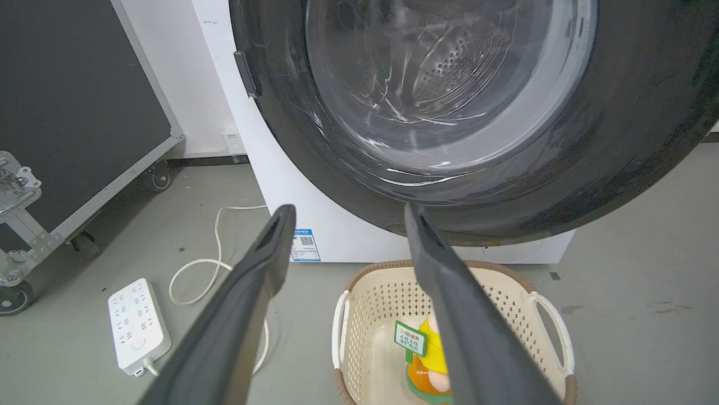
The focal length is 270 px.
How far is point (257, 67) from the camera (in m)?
0.360
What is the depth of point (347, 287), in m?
0.445
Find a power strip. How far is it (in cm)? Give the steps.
Location: (138, 324)
Edges: (112, 333), (165, 323)
Size in pixels = √((165 − 112)² + (333 − 323)²) = 54 px
True size ≈ 12.2 cm
Depth = focal length × true size / size in pixels = 270 × 12.2 / 54 = 61.0 cm
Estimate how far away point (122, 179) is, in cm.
87.0
